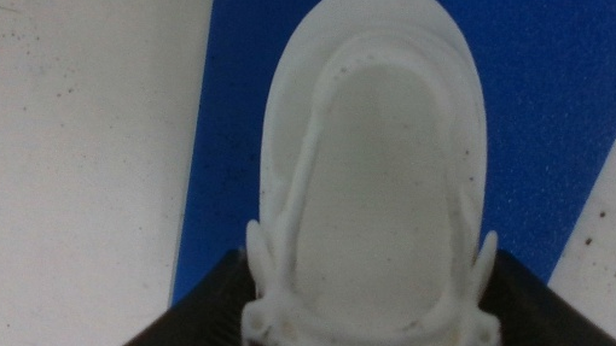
### How far off is point [47, 241] from whoever took this picture, in mm? A rough figure will do.
171 millimetres.

### Please report the distance between the lens and point [71, 177]. In mm, please. A rough figure will do.
162 millimetres.

### Range to the sandal at [367, 170], in mm? A rough figure will do.
119 millimetres.

### Depth check: which is nearer the camera, the mat at [526, 84] or point [105, 265]?
The mat at [526, 84].

### What's the camera's distance to point [484, 23], in mm? A rough figure will do.
121 millimetres.

### Point [610, 187] further away than point [158, 144]? True or false?
False.

### Find the distance between point [80, 68] and the camera. In mm, please. A rough figure will do.
148 millimetres.

### Determine the distance from the mat at [526, 84] to the sandal at [367, 170]. In mm, please. A rough figure will do.
43 millimetres.

